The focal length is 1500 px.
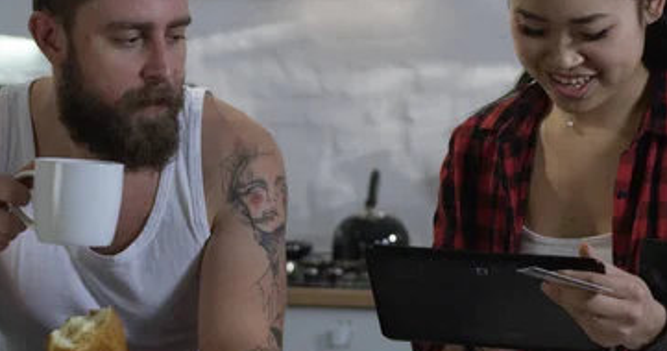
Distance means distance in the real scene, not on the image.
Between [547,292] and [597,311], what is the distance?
2.4 inches

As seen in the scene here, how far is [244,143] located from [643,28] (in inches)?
23.8

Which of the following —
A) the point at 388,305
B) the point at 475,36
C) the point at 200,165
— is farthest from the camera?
the point at 475,36

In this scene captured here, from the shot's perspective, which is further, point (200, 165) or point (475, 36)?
point (475, 36)

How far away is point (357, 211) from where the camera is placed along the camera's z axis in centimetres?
430

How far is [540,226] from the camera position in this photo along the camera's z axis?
2254mm

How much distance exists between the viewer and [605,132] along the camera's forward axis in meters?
2.28

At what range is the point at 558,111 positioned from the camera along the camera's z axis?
2.34m

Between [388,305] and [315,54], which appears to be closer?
[388,305]

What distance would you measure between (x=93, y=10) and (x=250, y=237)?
388 mm

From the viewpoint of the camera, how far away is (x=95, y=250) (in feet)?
7.13

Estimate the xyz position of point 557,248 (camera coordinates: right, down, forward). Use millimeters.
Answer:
(328, 107, 2203)

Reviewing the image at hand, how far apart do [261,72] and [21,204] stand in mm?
2526

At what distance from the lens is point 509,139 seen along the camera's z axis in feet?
7.61

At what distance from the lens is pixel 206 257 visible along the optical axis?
2.15 m

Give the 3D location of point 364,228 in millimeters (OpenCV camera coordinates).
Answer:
(84, 140, 3998)

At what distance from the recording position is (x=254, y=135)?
225cm

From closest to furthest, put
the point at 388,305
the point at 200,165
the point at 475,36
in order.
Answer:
1. the point at 388,305
2. the point at 200,165
3. the point at 475,36

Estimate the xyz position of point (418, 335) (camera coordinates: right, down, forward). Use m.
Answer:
(0.11, 0.20, 1.88)

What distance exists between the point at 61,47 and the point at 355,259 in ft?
6.30

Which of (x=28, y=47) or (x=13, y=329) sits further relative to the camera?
(x=28, y=47)

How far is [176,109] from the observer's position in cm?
209

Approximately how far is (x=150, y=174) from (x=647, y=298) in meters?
0.78
